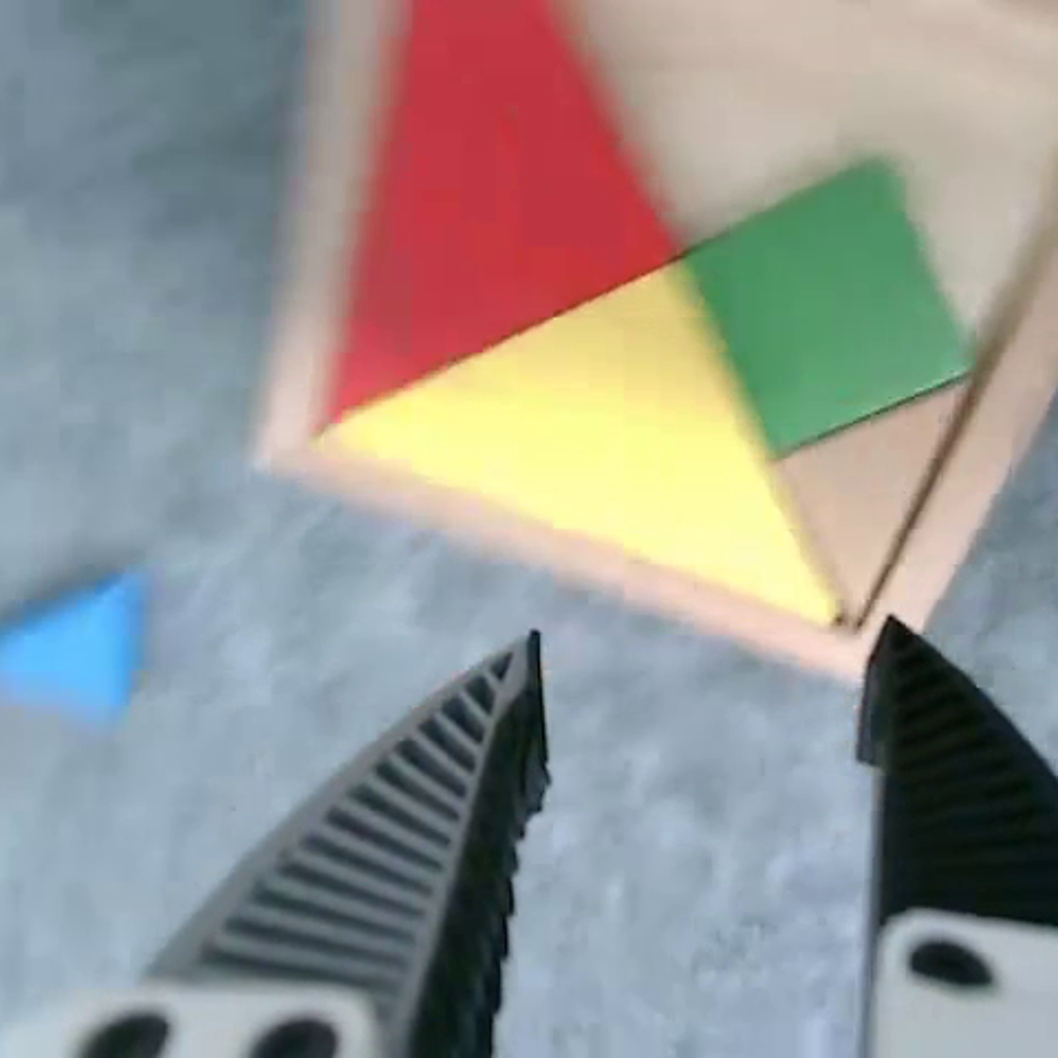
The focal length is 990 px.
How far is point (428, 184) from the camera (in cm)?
15.2
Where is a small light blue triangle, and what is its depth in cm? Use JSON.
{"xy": [65, 644], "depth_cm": 20.1}
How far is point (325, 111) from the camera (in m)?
0.150
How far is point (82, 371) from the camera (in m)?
0.179
